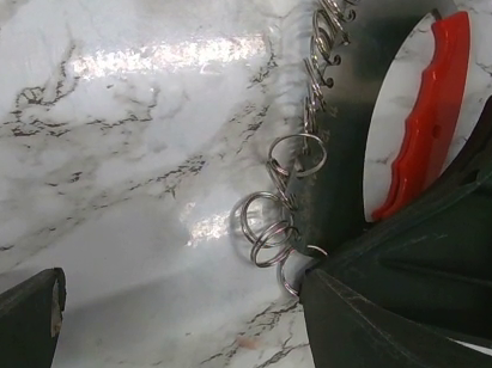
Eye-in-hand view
gap fingertips the red grip (cm) = 15.6
